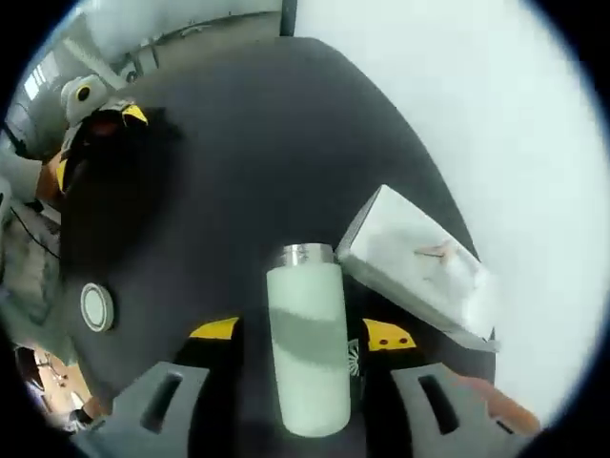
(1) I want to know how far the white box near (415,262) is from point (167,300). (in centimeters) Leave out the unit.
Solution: 23.6
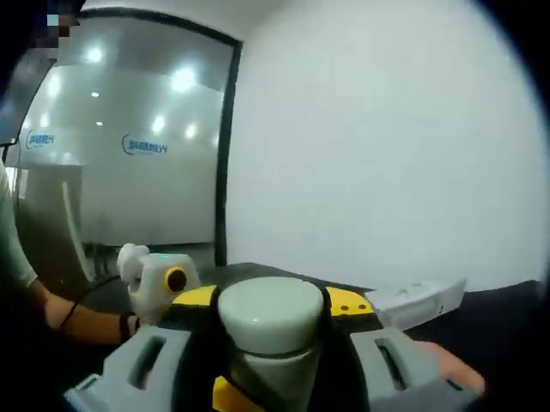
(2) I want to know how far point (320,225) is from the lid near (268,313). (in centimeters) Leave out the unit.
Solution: 50.8
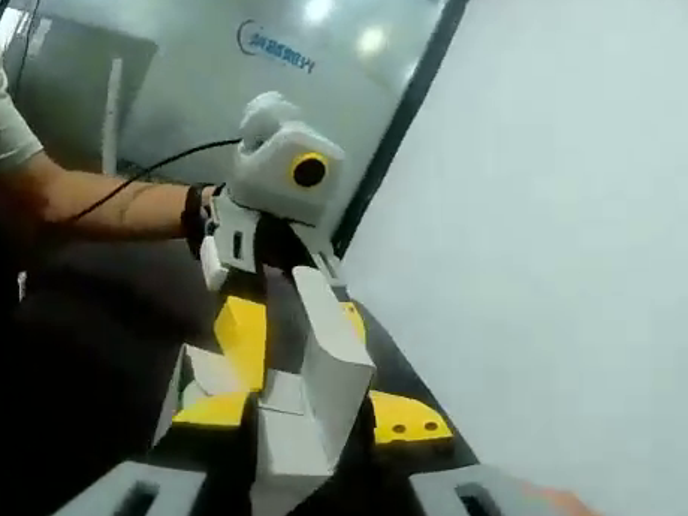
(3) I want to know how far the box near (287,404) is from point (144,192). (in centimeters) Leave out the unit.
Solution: 27.6
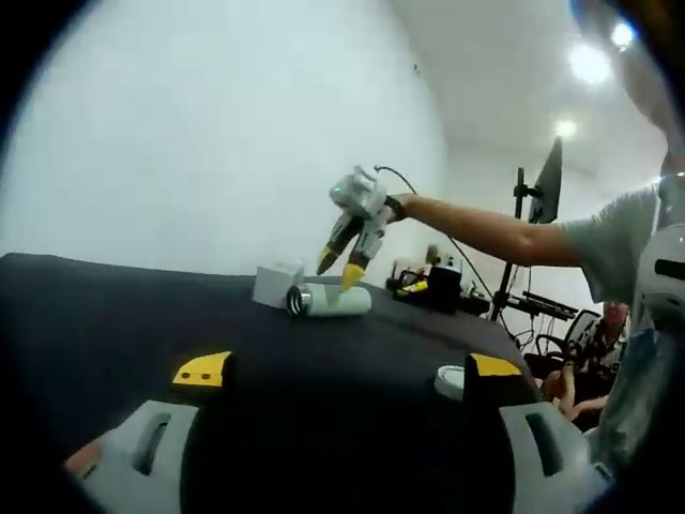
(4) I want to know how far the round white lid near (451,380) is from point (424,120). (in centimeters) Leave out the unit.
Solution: 181.3
